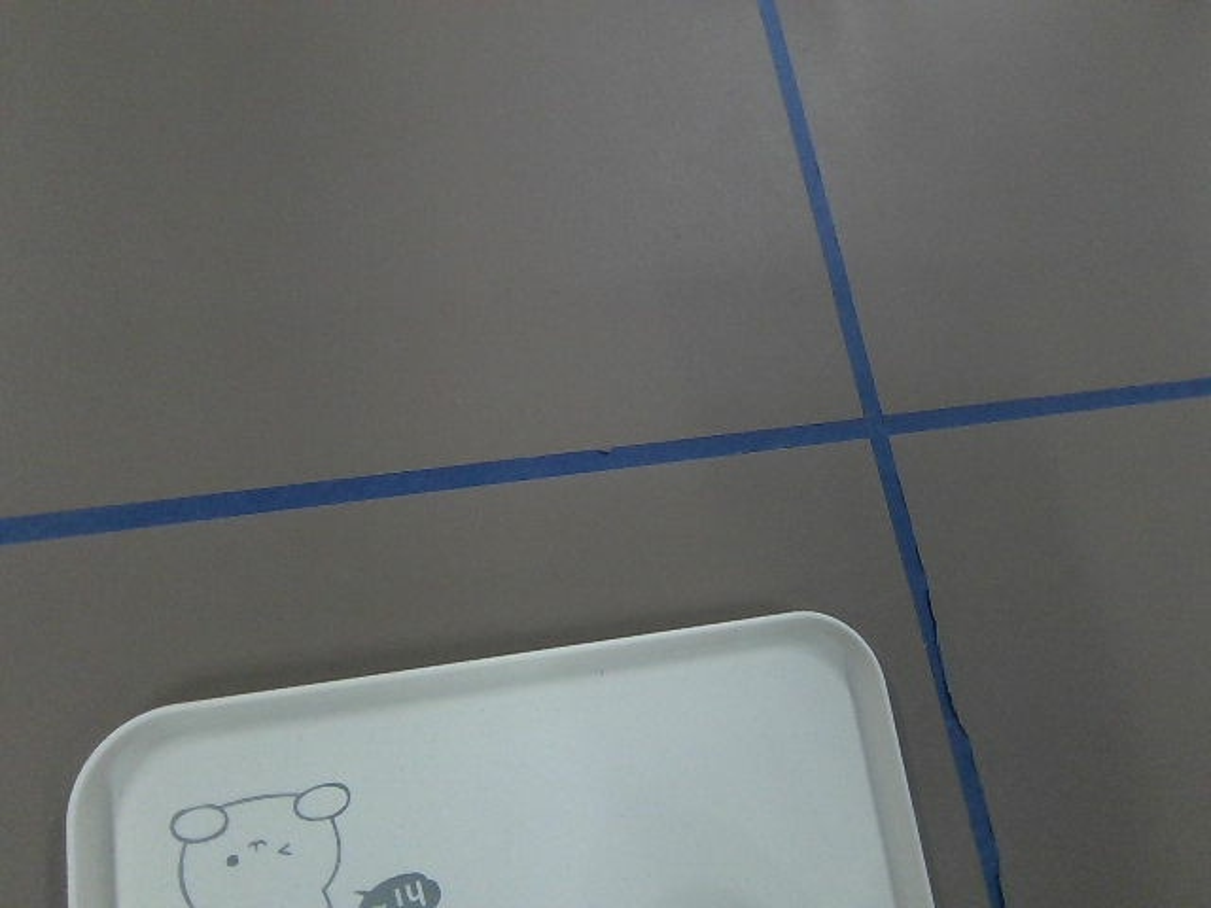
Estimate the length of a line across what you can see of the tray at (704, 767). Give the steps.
Real size ≈ 30.9 cm
Edges: (87, 760), (899, 760)
Size in the image = 899 - 87 = 812 px
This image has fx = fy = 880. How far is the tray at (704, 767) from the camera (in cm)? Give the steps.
Depth = focal length × real size / size in the image = 880 × 30.9 / 812 = 33.5 cm
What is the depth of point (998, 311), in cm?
45.1
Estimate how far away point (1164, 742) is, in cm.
40.7
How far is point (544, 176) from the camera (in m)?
0.411
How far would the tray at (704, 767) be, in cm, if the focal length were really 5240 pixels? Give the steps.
Depth = focal length × real size / size in the image = 5240 × 30.9 / 812 = 199.4 cm
